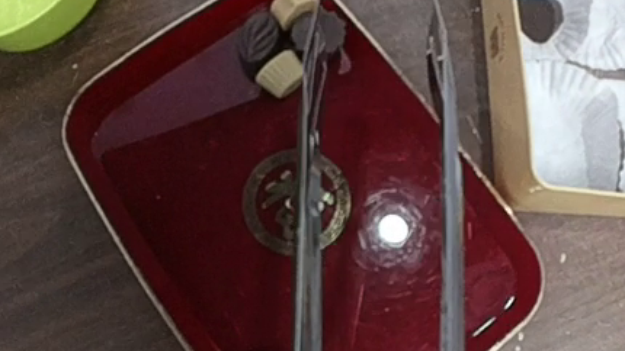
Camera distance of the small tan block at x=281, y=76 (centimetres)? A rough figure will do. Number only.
24
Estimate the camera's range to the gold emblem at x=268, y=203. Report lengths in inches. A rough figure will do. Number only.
10
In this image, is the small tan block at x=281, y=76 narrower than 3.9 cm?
Yep
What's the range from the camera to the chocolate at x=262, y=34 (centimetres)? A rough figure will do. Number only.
24
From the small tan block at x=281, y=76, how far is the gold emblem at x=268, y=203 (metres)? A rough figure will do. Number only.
0.07
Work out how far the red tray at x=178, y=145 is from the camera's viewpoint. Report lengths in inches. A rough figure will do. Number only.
10
